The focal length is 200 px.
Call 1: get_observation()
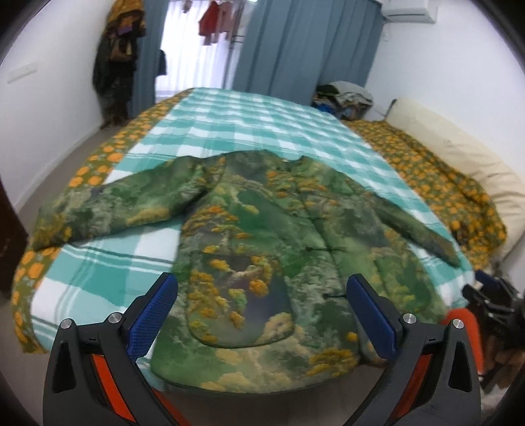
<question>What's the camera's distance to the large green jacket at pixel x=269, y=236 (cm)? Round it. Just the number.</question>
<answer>34</answer>
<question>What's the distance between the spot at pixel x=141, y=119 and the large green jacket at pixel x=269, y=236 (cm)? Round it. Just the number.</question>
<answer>77</answer>
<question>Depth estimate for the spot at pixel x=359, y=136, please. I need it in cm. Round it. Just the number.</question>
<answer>124</answer>
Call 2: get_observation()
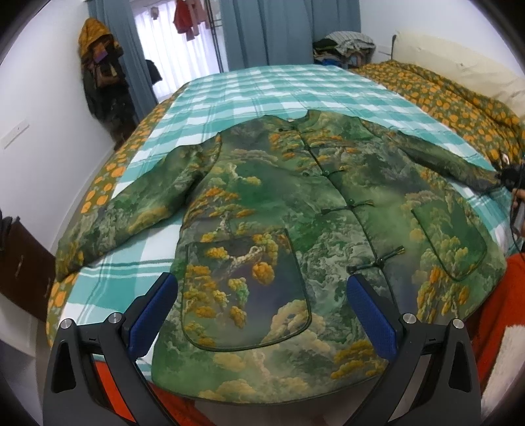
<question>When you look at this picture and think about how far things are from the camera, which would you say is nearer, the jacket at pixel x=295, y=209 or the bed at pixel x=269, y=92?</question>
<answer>jacket</answer>
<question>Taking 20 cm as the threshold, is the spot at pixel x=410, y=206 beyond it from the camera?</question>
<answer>Yep.</answer>
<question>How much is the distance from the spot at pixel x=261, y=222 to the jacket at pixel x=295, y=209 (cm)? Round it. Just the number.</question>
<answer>5</answer>
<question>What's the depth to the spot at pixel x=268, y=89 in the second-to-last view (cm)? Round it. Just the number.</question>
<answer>205</answer>
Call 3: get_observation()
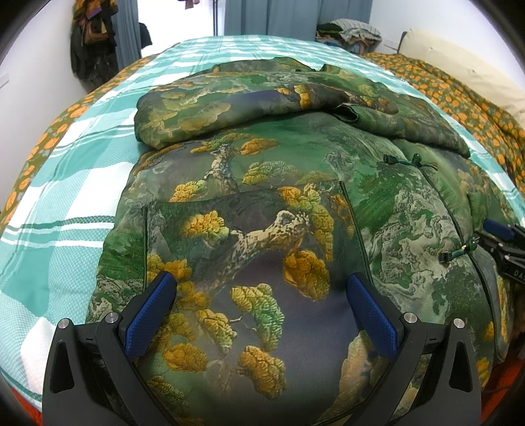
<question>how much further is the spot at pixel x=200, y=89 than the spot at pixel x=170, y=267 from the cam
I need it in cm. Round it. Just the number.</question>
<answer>8</answer>
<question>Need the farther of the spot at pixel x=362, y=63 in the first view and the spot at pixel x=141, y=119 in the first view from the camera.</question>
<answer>spot at pixel x=362, y=63 in the first view</answer>
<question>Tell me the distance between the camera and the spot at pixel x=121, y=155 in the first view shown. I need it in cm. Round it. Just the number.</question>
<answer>46</answer>
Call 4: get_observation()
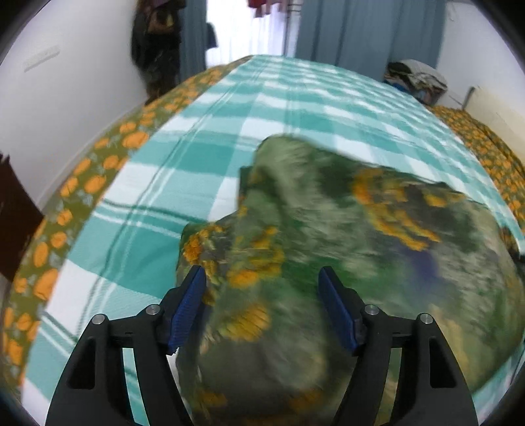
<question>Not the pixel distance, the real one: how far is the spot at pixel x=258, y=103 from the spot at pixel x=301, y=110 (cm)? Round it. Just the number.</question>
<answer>10</answer>
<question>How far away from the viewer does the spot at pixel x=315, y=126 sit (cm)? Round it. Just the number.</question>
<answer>36</answer>
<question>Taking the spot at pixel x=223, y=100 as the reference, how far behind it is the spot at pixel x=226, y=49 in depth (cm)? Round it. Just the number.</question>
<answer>172</answer>
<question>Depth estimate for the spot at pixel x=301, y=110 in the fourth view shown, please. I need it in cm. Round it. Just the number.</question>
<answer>40</answer>
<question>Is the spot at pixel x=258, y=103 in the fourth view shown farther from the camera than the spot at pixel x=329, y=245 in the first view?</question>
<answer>Yep.</answer>
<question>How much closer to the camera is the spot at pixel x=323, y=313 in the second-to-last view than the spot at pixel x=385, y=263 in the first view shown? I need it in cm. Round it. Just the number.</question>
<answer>24</answer>
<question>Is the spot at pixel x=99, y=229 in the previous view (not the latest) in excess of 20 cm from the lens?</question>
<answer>Nope.</answer>
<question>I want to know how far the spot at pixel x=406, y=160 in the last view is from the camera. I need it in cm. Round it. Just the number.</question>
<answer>33</answer>
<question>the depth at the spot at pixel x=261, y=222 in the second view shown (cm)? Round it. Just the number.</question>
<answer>26</answer>
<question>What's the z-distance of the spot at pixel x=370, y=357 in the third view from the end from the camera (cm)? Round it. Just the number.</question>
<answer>14</answer>
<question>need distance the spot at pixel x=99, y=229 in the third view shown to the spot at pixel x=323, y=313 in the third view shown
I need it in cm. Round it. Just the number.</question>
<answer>17</answer>
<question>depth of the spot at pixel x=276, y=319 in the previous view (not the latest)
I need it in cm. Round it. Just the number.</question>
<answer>9</answer>
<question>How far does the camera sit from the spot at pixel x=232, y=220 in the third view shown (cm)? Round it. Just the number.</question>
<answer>12</answer>
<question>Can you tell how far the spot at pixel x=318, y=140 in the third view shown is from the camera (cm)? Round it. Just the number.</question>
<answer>16</answer>
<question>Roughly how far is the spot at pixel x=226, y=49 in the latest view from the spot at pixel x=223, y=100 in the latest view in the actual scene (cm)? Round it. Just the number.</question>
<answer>277</answer>
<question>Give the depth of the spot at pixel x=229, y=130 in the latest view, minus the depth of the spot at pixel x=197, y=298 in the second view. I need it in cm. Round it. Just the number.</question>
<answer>12</answer>
